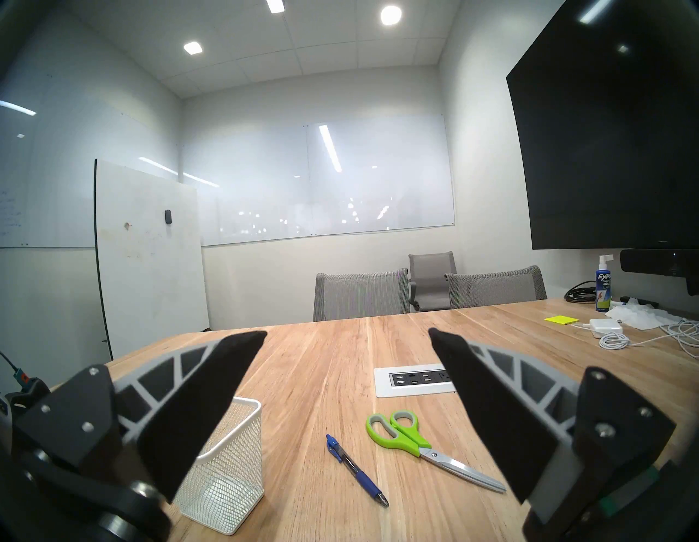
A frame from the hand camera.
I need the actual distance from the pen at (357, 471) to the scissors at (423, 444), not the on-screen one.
3.5 inches
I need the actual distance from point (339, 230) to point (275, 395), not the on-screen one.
93.4 inches
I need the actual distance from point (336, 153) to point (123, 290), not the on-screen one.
90.0 inches
